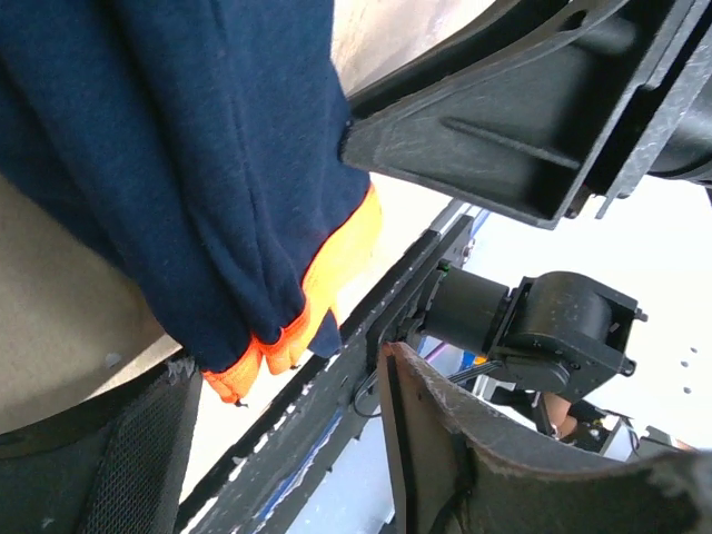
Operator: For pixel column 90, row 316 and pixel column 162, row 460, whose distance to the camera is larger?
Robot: pixel column 90, row 316
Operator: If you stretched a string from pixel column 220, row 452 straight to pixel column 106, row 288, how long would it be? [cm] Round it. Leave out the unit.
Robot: 12
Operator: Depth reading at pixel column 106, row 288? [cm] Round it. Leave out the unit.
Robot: 12
